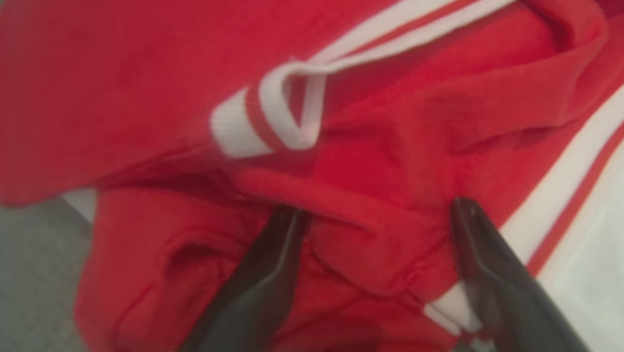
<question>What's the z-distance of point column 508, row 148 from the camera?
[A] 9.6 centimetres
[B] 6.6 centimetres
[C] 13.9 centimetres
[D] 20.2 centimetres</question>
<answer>[A]</answer>
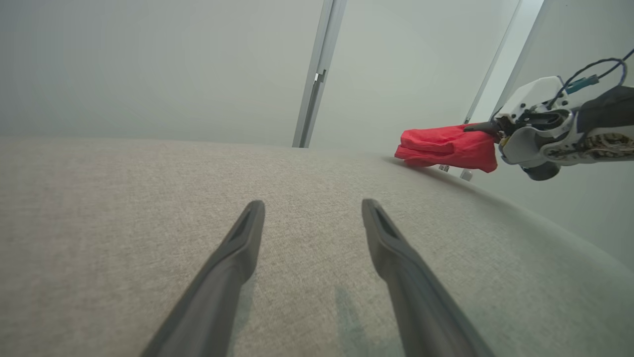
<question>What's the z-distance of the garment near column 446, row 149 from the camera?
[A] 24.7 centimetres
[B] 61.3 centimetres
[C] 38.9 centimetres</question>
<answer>[C]</answer>
